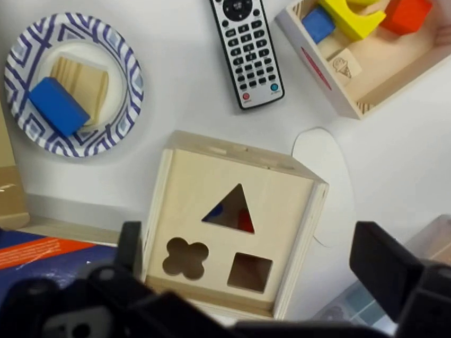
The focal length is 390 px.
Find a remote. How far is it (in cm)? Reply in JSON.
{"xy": [257, 48], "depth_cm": 41.8}
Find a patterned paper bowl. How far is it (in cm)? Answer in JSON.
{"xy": [71, 33], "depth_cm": 42.2}
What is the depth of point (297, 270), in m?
0.35
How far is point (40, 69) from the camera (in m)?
0.44
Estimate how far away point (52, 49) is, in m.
0.44
